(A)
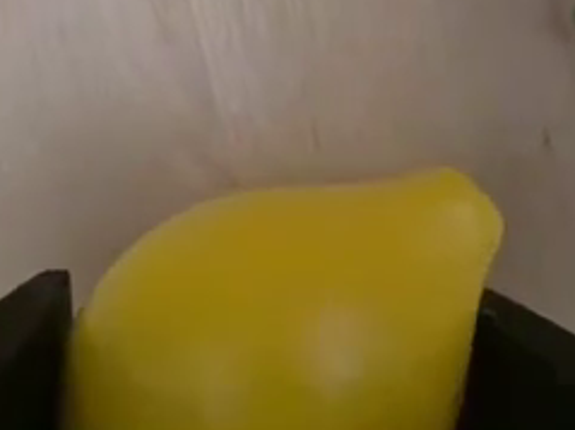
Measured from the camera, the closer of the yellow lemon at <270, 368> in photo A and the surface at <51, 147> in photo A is the yellow lemon at <270, 368> in photo A.
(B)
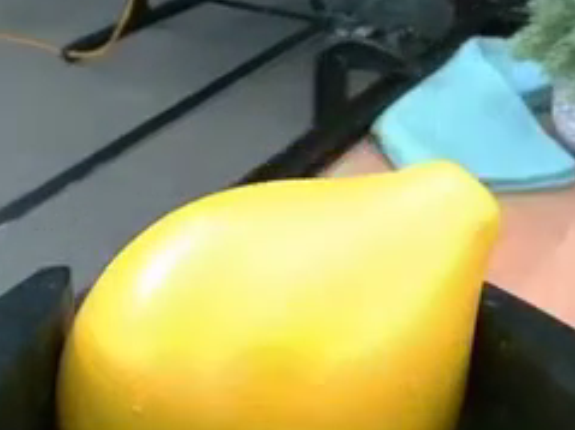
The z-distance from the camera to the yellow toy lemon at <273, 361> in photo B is 0.072 m.
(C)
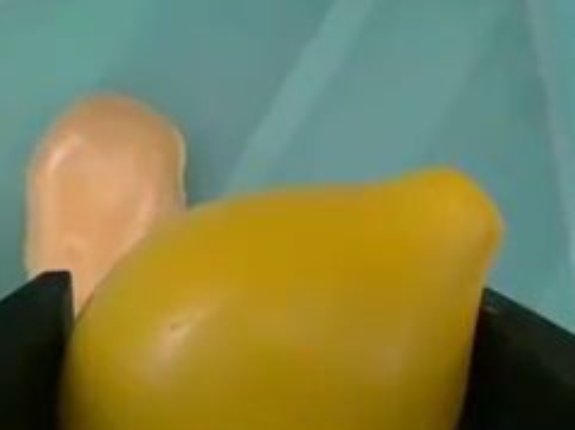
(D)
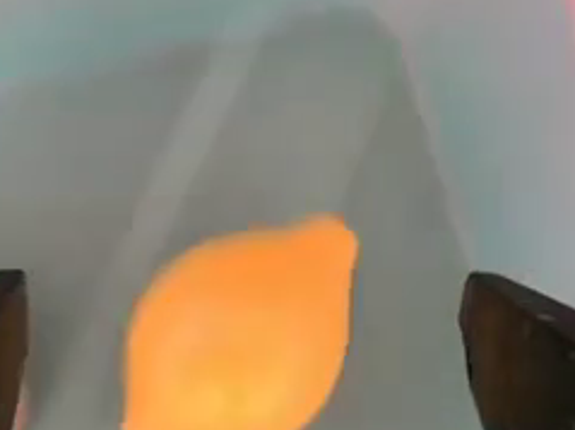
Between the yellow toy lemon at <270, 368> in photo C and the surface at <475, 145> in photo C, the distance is 0.170 m.
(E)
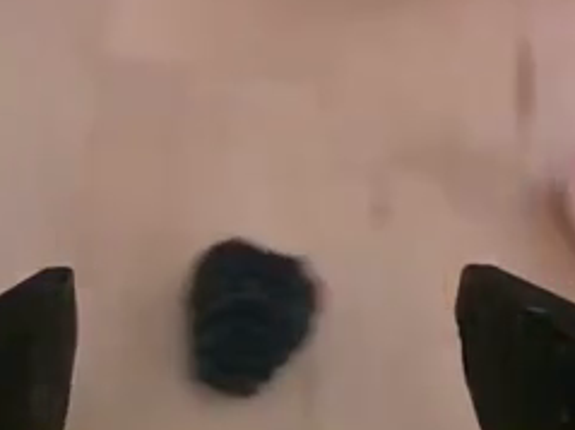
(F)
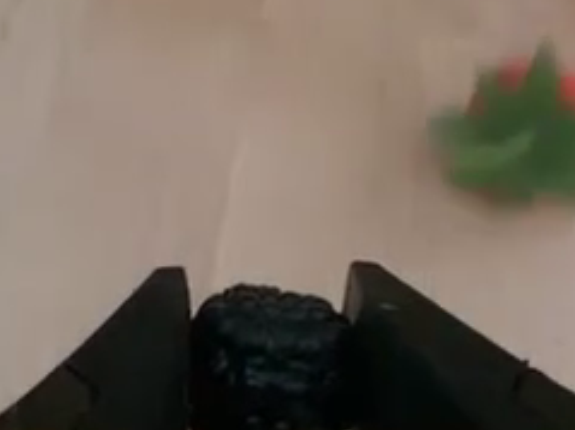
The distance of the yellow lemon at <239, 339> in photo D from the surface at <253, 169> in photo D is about 0.056 m.
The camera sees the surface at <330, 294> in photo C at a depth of 0.078 m.
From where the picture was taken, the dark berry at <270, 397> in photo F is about 0.085 m away.
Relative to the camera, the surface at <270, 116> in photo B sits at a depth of 2.391 m.
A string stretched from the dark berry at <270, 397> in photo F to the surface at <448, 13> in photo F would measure 0.171 m.
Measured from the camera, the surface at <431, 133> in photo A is 0.099 m away.
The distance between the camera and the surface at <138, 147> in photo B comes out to 2.237 m.
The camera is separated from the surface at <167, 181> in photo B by 2.082 m.
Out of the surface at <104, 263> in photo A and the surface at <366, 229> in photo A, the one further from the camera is the surface at <104, 263> in photo A.
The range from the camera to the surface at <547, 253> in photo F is 0.191 m.
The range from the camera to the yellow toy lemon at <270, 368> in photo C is 0.076 m.
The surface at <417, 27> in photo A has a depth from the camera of 0.096 m.
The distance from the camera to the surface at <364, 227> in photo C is 0.082 m.
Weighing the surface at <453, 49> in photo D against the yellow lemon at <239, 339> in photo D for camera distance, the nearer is the yellow lemon at <239, 339> in photo D.
